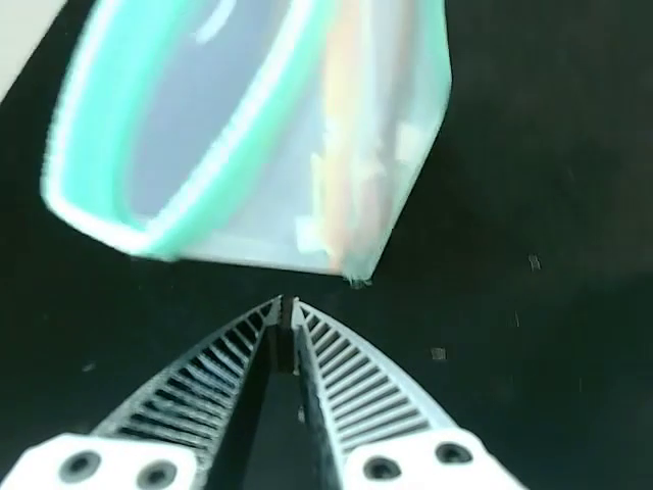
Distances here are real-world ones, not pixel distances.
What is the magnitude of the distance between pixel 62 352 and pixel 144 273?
0.094m

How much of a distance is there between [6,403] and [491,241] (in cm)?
39.7

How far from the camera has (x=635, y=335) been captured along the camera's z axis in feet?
0.841

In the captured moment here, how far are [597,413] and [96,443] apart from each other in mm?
265

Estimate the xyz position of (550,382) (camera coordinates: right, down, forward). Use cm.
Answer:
(12.8, 7.9, 26.4)

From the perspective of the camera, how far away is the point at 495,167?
29.5 centimetres

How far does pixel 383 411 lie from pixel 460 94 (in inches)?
10.67

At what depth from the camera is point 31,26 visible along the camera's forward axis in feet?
1.359

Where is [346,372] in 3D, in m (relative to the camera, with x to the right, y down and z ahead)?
(0.005, 0.029, 0.104)

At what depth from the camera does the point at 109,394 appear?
34.9cm

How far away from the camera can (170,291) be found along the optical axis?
0.352 metres

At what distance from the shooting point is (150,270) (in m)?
0.362

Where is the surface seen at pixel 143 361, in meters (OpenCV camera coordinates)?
(-0.137, 0.088, 0.346)

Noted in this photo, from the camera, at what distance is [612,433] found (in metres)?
0.250

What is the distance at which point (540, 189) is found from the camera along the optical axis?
28.4cm

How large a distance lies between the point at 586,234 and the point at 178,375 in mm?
255

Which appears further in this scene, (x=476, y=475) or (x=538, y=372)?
(x=538, y=372)

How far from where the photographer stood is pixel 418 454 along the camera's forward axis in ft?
0.249

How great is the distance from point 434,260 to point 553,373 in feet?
0.306

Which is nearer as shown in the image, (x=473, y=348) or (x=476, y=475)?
(x=476, y=475)

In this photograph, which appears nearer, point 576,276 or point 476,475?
point 476,475
